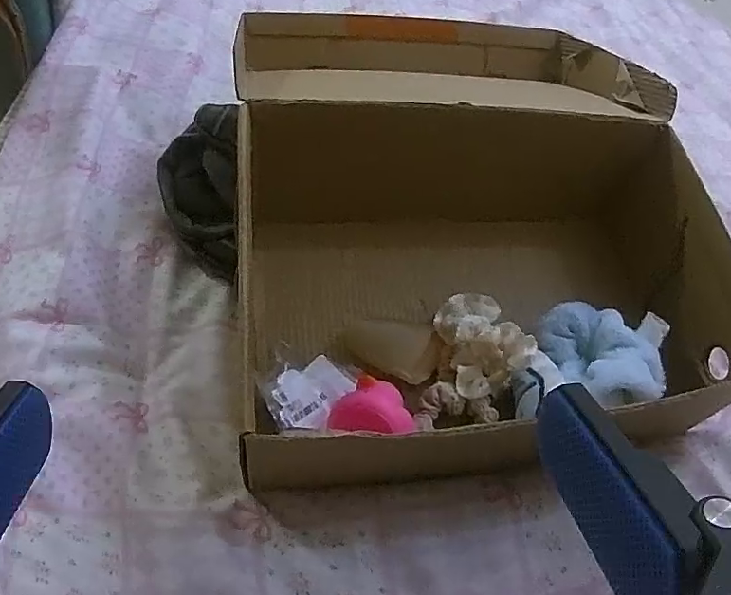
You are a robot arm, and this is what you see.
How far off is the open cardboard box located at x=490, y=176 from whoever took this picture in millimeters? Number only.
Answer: 362
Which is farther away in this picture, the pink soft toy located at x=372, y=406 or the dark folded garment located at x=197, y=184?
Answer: dark folded garment
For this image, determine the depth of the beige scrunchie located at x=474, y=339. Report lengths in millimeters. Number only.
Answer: 312
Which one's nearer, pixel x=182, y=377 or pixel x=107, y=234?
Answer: pixel x=182, y=377
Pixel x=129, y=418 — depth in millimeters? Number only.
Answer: 292
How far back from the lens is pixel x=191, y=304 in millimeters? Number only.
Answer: 357
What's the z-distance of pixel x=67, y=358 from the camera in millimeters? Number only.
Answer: 308
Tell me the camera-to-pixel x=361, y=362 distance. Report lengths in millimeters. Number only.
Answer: 332
